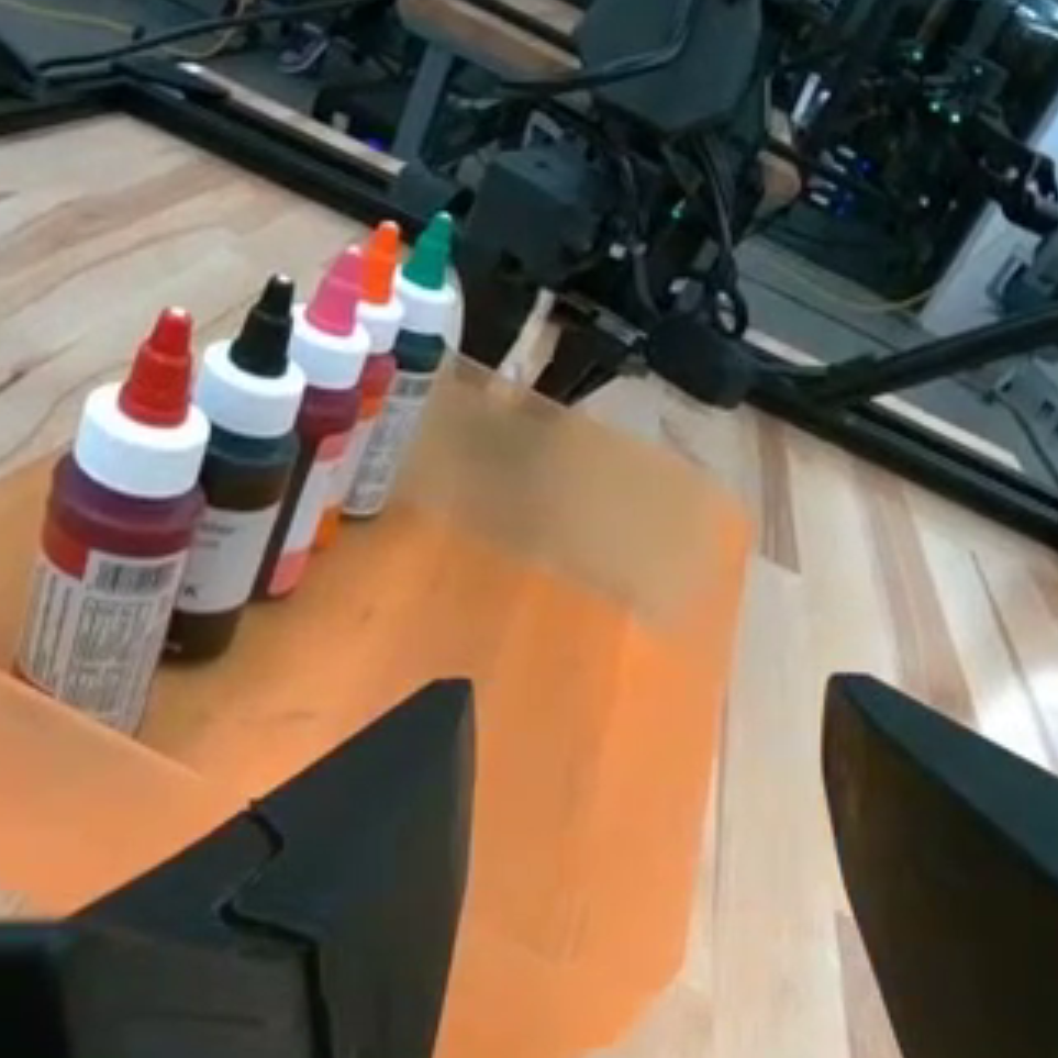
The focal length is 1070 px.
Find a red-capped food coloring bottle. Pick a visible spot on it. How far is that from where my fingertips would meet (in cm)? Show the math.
Where the fingertips would meet: at (659, 730), depth ≈ 11.0 cm
Red-capped food coloring bottle: at (126, 499), depth ≈ 24.0 cm
Ahead = object depth − fingertip depth = 24.0 − 11.0 = 13.0 cm
Right of the fingertips ≈ -10.8 cm
Down from the fingertips ≈ -2.9 cm
Distance = √(ahead² + right² + down²) = √(13.0² + (-10.8)² + (-2.9)²) = 17.1 cm
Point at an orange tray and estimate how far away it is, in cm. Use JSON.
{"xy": [542, 578], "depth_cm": 45.0}
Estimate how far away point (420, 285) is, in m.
0.379
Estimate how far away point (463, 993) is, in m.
0.215
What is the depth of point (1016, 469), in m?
0.812
